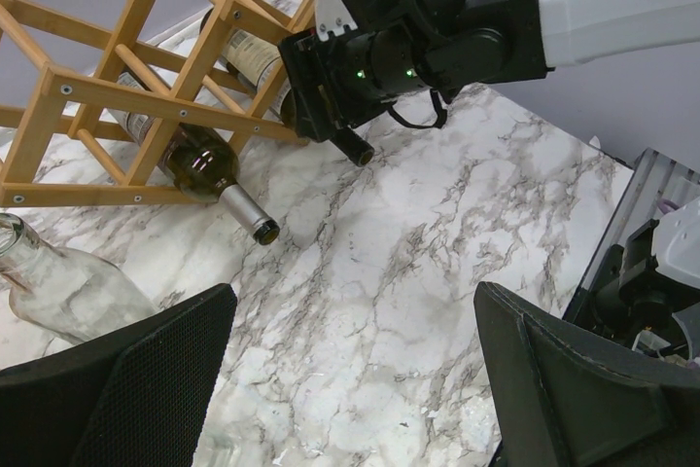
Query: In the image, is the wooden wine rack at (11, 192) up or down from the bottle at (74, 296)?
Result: up
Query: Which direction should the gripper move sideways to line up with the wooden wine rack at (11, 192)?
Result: left
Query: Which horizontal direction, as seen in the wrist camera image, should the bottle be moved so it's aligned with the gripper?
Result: right
